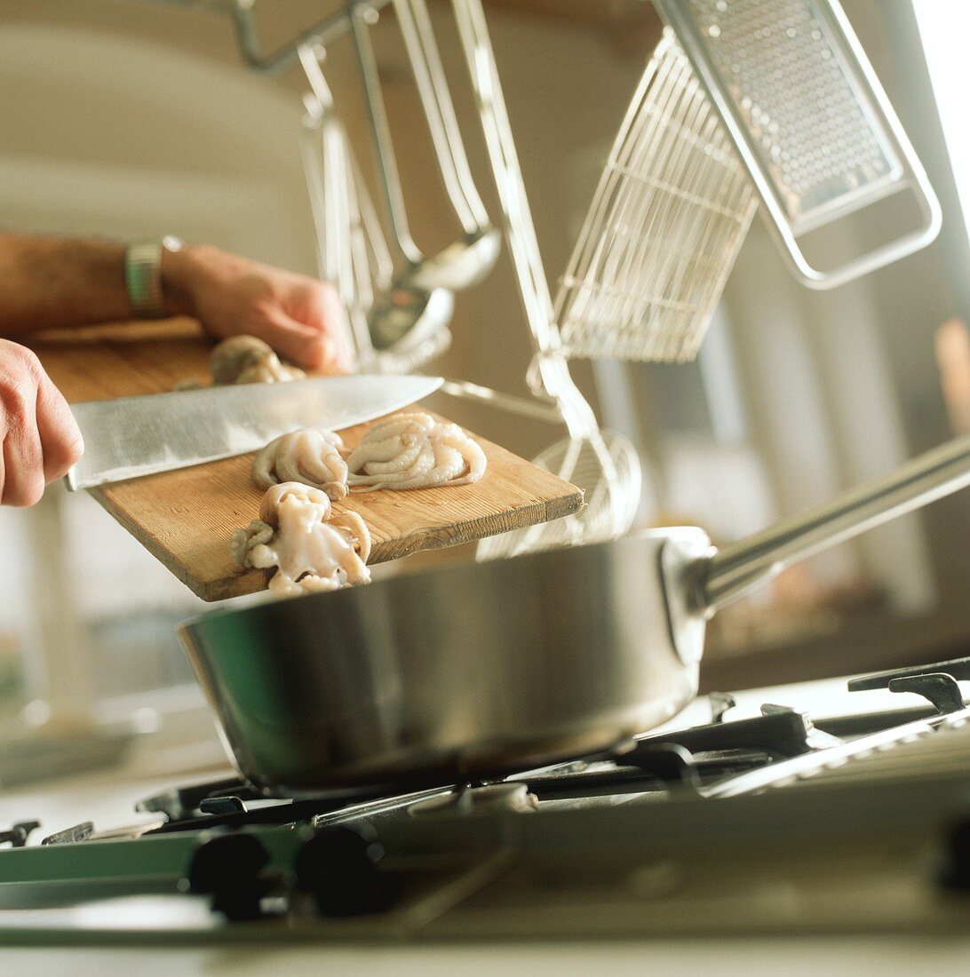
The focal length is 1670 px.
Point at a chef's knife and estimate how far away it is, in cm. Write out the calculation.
Pixel: (223, 422)
Endpoints: (85, 448), (442, 381)
Apparent size = sqrt((442 - 85)**2 + (448 - 381)**2) = 363 px
True size ~ 21.3 cm
Depth = focal length * true size / apparent size = 1670 * 21.3 / 363 = 98.0 cm
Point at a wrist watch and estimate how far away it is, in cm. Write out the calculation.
Pixel: (147, 275)
Endpoints: (142, 318), (153, 241)
Apparent size = sqrt((153 - 142)**2 + (318 - 241)**2) = 78 px
True size ~ 5.3 cm
Depth = focal length * true size / apparent size = 1670 * 5.3 / 78 = 113.5 cm
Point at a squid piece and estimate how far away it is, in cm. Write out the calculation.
Pixel: (304, 543)
Endpoints: (236, 529), (366, 559)
Apparent size = sqrt((366 - 236)**2 + (559 - 529)**2) = 133 px
True size ~ 6.6 cm
Depth = focal length * true size / apparent size = 1670 * 6.6 / 133 = 82.9 cm
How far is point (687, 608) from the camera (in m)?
0.759
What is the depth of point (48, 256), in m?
1.139
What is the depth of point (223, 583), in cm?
85.6
